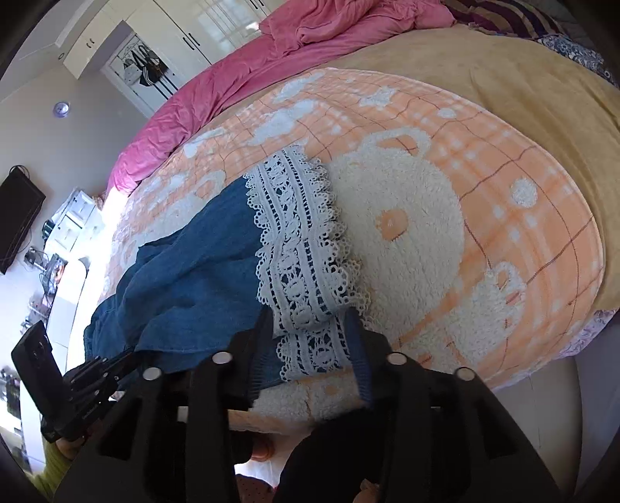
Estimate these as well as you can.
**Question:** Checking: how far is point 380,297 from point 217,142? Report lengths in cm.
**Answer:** 50.3 cm.

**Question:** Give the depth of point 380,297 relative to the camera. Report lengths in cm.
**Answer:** 14.4 cm.

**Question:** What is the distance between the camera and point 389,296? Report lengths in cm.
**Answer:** 14.1 cm.

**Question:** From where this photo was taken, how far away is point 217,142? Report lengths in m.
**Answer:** 0.474 m.

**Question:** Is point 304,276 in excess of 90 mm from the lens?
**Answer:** Yes.

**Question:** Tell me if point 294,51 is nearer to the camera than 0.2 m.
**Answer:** No.

